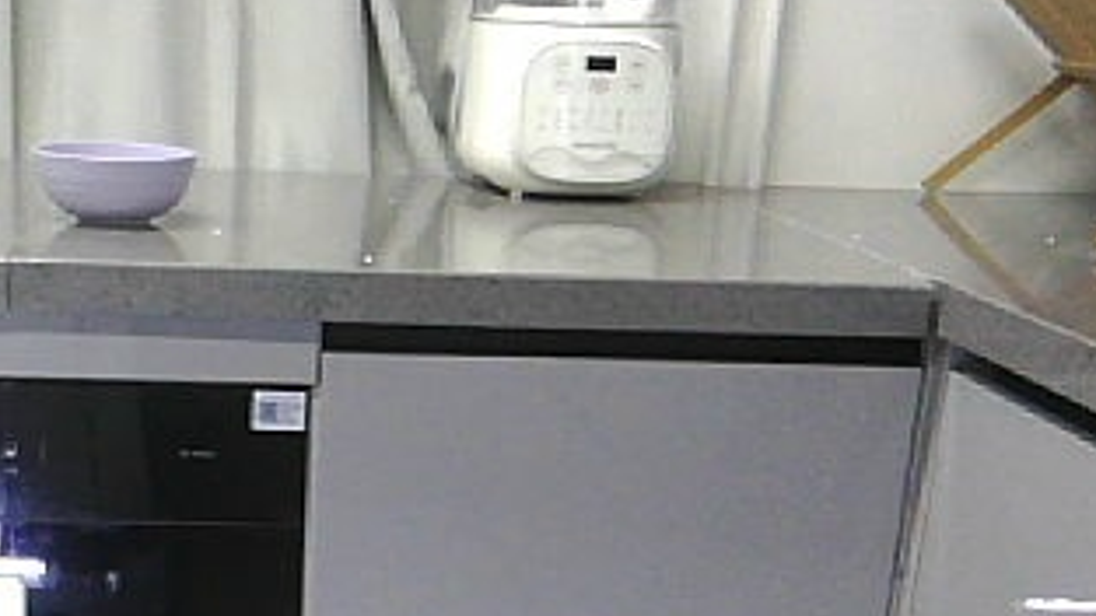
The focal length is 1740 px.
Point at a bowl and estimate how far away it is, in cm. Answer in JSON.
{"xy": [134, 183], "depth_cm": 137.0}
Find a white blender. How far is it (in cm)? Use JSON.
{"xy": [569, 61], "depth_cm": 164.3}
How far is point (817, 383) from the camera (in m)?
1.312
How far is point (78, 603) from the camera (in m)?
1.334
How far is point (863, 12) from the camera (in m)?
1.859
